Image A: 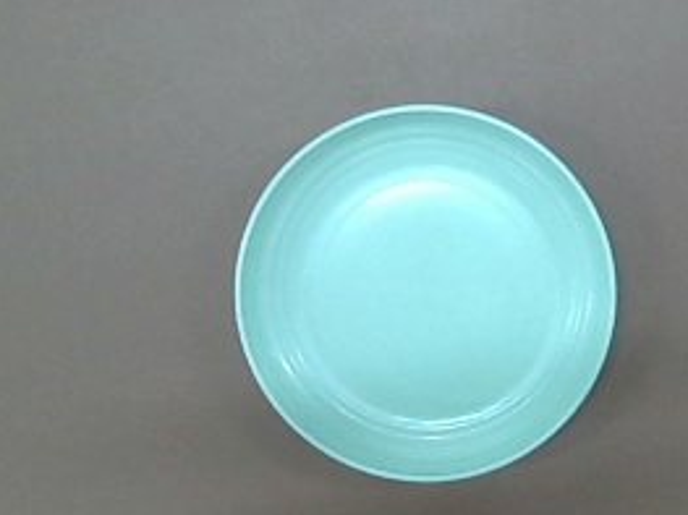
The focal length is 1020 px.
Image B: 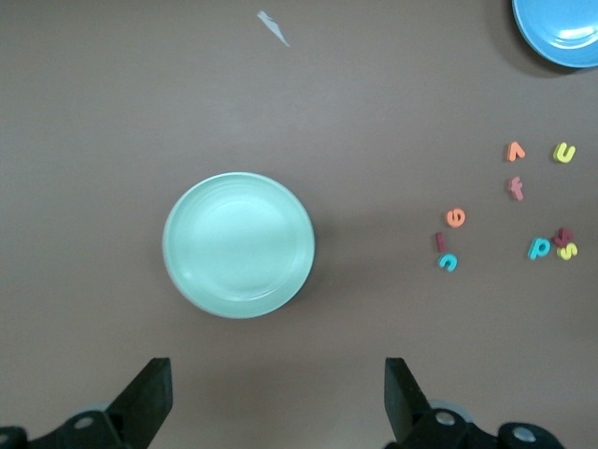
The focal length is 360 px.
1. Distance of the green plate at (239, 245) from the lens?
About 19.8 inches.
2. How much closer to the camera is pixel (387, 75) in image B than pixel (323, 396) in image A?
2.9 inches.
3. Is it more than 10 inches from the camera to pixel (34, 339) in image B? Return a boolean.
True
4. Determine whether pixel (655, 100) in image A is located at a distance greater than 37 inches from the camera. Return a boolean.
False
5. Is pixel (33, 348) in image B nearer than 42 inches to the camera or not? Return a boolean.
True
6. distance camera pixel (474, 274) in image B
About 21.0 inches.
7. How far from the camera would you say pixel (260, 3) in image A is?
About 21.6 inches.
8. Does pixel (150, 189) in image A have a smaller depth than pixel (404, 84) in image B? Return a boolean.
False
